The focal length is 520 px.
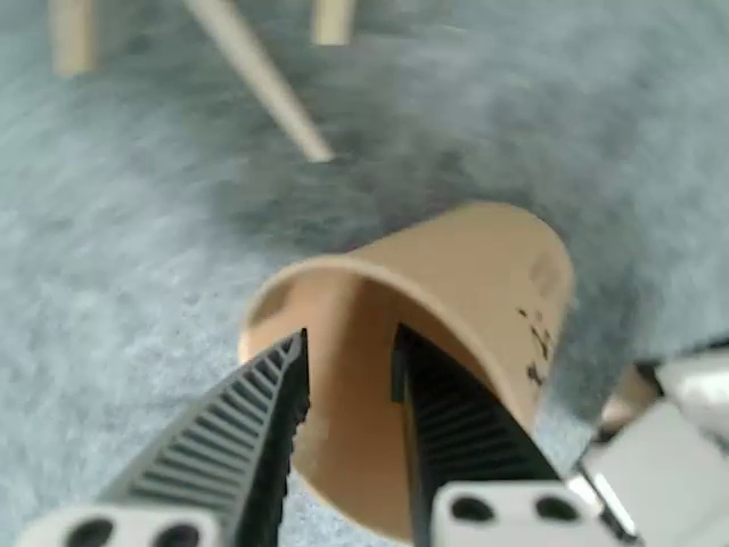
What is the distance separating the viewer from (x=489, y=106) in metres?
0.15

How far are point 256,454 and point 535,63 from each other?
4.99 inches

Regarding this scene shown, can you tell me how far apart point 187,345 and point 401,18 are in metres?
0.13

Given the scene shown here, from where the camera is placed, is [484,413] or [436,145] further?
[436,145]

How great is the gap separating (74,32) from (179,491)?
0.371 ft

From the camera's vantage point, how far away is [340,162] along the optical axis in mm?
155

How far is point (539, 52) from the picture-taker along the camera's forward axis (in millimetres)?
146

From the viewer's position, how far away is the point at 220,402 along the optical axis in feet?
0.33

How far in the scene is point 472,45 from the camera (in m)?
0.14

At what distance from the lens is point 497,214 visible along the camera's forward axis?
16.3 cm

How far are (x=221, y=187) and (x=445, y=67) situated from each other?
0.241ft

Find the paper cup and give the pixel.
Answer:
(501, 285)

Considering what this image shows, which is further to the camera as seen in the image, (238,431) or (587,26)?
(587,26)

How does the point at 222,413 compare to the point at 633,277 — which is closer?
the point at 222,413

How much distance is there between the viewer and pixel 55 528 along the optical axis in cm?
6.9

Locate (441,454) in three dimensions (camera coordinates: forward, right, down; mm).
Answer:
(89, 15, 32)

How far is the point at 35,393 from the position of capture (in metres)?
0.21

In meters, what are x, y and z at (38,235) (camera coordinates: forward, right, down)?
(0.165, -0.100, -0.011)
